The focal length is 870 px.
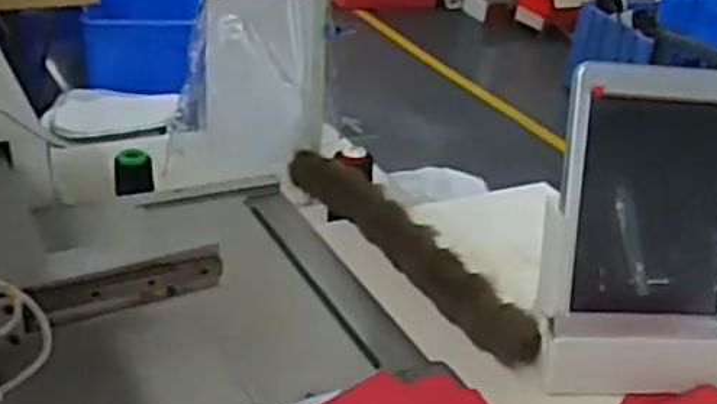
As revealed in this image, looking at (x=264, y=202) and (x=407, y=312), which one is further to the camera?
(x=264, y=202)

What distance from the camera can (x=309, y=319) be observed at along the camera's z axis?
0.717 meters

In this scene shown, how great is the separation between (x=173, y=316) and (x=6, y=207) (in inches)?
6.08

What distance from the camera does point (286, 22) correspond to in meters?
1.043

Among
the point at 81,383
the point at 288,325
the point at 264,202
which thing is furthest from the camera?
the point at 264,202

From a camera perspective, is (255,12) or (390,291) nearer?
(390,291)

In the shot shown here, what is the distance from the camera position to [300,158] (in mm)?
962

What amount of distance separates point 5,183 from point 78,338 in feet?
0.540

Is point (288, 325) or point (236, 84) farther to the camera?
point (236, 84)

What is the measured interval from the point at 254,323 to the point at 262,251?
106mm

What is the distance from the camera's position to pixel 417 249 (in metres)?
0.784

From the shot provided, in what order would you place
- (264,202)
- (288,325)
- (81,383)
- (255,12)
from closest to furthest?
(81,383)
(288,325)
(264,202)
(255,12)

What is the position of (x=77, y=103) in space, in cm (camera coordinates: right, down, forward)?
(-52.9, -18.4, 169.5)

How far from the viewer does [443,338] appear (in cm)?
70.5

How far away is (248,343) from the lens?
0.685m

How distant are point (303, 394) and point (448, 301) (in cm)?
16.1

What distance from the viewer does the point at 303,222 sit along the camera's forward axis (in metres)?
0.847

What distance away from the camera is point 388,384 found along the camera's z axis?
0.630 meters

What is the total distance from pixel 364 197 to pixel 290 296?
0.147 meters

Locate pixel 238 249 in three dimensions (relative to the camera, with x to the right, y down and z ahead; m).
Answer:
(-0.108, 0.044, 0.794)

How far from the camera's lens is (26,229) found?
67.4 centimetres

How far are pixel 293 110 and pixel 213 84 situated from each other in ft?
0.321

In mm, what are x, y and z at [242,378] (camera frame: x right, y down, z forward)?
(-87, 133, 652)
